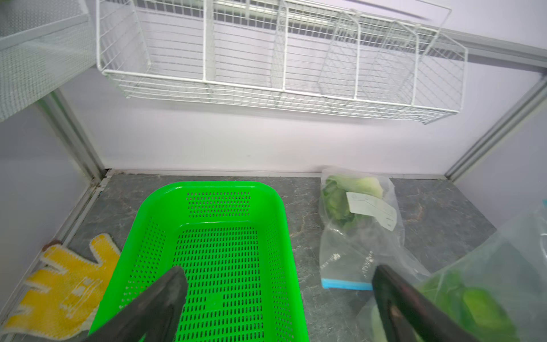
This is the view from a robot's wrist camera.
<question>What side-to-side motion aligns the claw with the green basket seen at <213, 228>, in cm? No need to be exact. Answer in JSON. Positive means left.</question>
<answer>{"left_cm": 14}</answer>
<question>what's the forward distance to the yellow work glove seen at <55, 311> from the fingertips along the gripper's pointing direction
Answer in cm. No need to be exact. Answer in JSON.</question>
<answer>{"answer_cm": 11}</answer>
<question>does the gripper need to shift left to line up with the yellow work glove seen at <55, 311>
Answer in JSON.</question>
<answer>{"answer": true}</answer>
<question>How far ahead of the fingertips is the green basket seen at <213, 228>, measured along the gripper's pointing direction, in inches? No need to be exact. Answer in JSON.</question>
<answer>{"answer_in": 11}</answer>
